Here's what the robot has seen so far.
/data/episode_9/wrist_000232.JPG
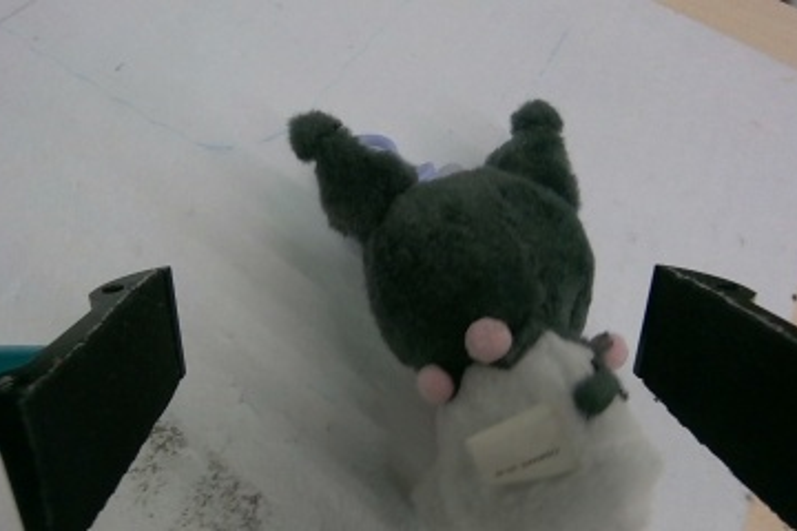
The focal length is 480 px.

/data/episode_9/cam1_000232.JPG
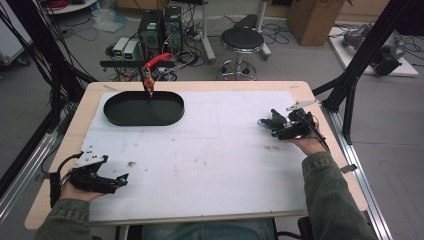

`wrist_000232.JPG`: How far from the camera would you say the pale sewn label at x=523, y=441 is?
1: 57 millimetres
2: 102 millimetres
2
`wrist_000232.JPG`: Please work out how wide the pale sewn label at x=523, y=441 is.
14 millimetres
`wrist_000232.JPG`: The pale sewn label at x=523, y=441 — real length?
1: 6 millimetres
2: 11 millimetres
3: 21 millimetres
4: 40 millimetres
3
